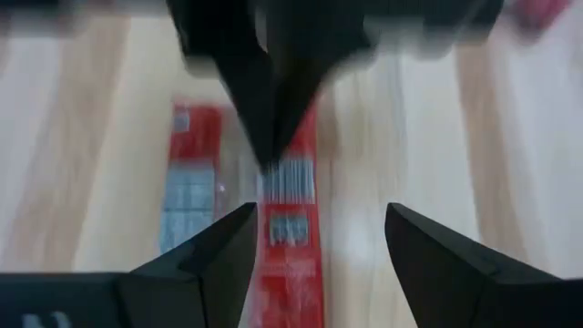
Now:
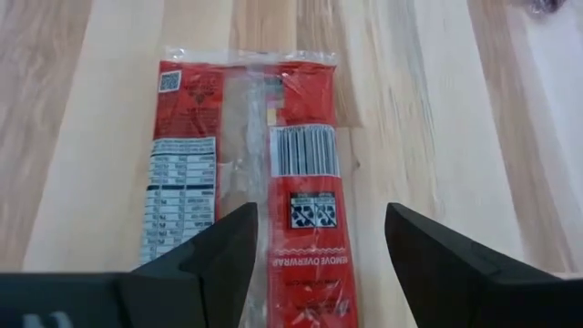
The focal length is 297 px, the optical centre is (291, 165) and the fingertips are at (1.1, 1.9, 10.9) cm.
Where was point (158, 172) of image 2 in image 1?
[170, 197]
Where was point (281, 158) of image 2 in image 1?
[265, 186]
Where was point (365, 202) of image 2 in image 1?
[340, 218]
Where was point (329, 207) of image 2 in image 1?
[302, 229]
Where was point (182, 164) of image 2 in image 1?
[188, 191]
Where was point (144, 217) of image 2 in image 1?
[159, 233]
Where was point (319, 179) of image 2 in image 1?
[295, 203]
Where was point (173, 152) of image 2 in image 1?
[181, 181]
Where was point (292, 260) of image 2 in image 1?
[270, 272]
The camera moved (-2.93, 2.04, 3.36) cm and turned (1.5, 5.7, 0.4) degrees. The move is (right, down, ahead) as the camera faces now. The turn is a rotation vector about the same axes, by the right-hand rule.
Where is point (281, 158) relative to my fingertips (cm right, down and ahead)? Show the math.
In image 1: (265, 186)
Lens distortion: small
Corrected for the turn = (265, 186) rotated by (-1.5, -5.7, -0.4) degrees = (235, 194)
Disparity in x = 235 − 281 = -46 px
Pixels from centre = 235 − 291 = -56 px
Depth = (focal length × move right − pixels from centre × move ahead) ÷ disparity = (297 × (-2.93) − (-56) × 3.36) ÷ (-46) = (-870.21 − (-188.16)) ÷ (-46) = -682.05 ÷ (-46) = 14.8 cm
Right of the camera = (x − centre x) × depth ÷ focal length = (281 − 291) × 14.8 ÷ 297 = -0.5 cm
Down from the camera = (y − centre y) × depth ÷ focal length = (158 − 165) × 14.8 ÷ 297 = -0.3 cm
Offset = (right, down, depth) − fingertips = (-0.5, -0.3, 14.8) − (1.1, 1.9, 10.9) = (-1.6, -2.2, 3.9) cm
Between the fingers? no
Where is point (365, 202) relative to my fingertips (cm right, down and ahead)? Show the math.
In image 1: (340, 218)
Lens distortion: small
Corrected for the turn = (340, 218) rotated by (-1.5, -5.7, -0.4) degrees = (311, 225)
Disparity in x = 311 − 365 = -54 px
Pixels from centre = 311 − 291 = 20 px
Depth = (focal length × move right − pixels from centre × move ahead) ÷ disparity = (297 × (-2.93) − 20 × 3.36) ÷ (-54) = (-870.21 − 67.2) ÷ (-54) = -937.41 ÷ (-54) = 17.4 cm
Right of the camera = (x − centre x) × depth ÷ focal length = (365 − 291) × 17.4 ÷ 297 = 4.3 cm
Down from the camera = (y − centre y) × depth ÷ focal length = (202 − 165) × 17.4 ÷ 297 = 2.2 cm
Offset = (right, down, depth) − fingertips = (4.3, 2.2, 17.4) − (1.1, 1.9, 10.9) = (3.2, 0.3, 6.5) cm
Between the fingers? no
